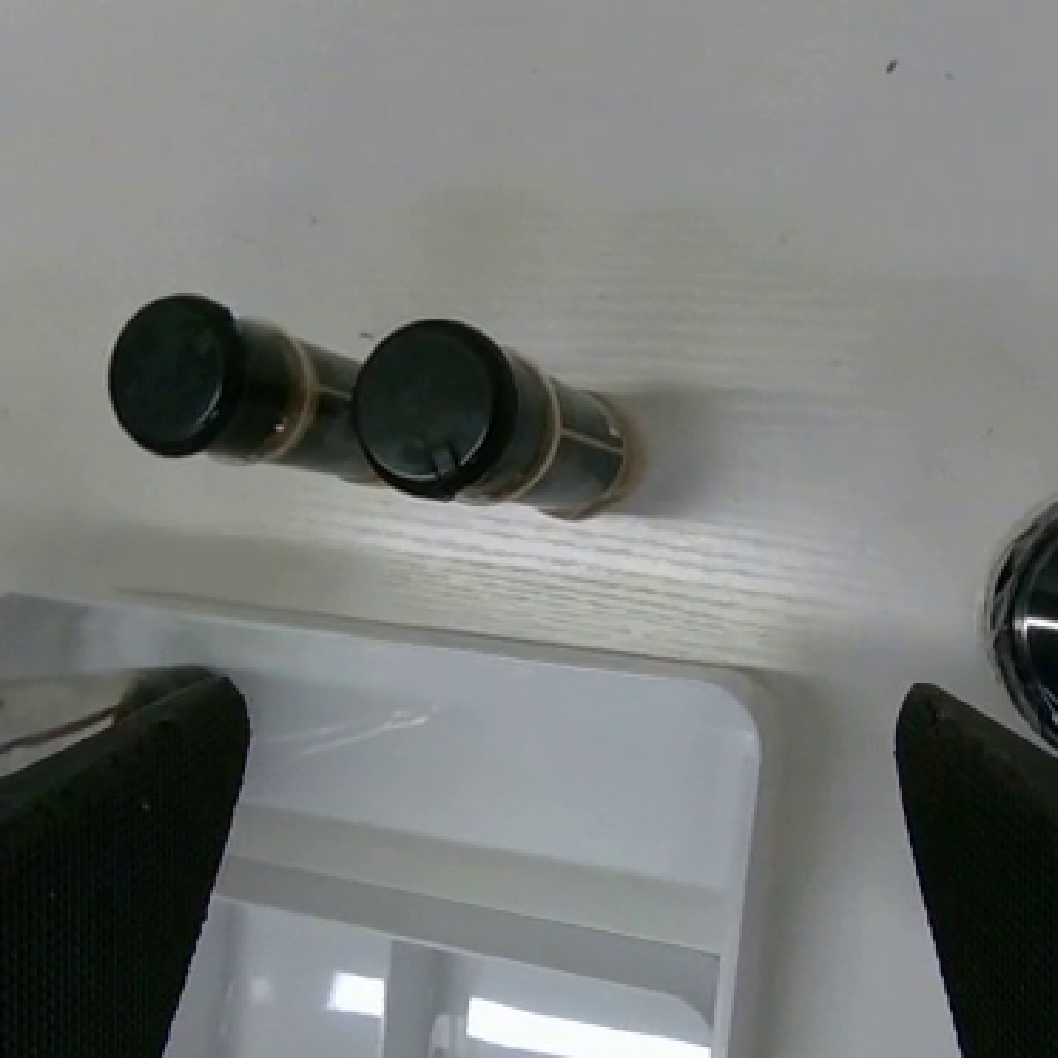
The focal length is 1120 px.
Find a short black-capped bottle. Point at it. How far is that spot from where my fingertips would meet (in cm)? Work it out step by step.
Where the fingertips would meet: at (567, 704), depth ≈ 14.9 cm
Short black-capped bottle: at (456, 419), depth ≈ 25.1 cm
Ahead = object depth - fingertip depth = 25.1 - 14.9 = 10.2 cm
Right of the fingertips ≈ -2.9 cm
Down from the fingertips ≈ -5.1 cm
Straight-line distance = √(ahead² + right² + down²) = √(10.2² + (-2.9)² + (-5.1)²) = 11.8 cm
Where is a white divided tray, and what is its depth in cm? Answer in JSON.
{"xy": [462, 1030], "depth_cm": 35.6}
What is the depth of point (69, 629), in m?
0.407
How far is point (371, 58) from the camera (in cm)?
37.9
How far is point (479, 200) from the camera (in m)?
0.365
